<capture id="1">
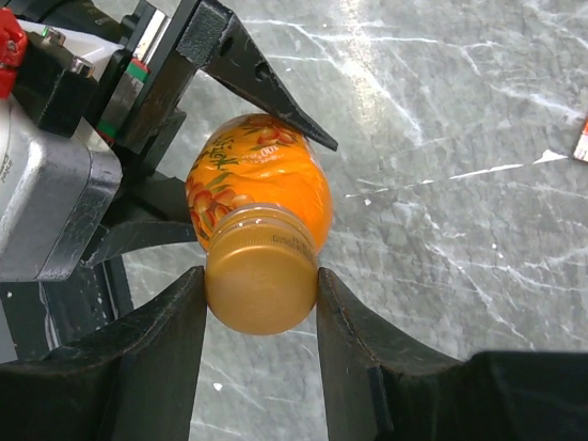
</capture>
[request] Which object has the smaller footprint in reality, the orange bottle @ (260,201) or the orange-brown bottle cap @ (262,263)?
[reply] The orange-brown bottle cap
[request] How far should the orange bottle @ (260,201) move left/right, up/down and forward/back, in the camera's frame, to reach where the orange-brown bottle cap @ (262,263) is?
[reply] Right by 2mm, down by 21mm, back by 30mm
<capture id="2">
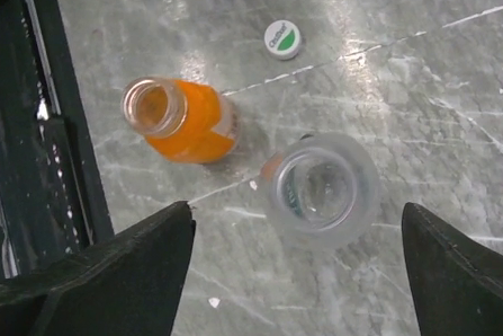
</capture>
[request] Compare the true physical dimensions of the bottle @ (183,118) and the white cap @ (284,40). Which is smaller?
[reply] The white cap
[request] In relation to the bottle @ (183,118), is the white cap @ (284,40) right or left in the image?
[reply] Right
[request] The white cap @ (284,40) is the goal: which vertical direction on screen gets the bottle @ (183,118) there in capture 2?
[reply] Up
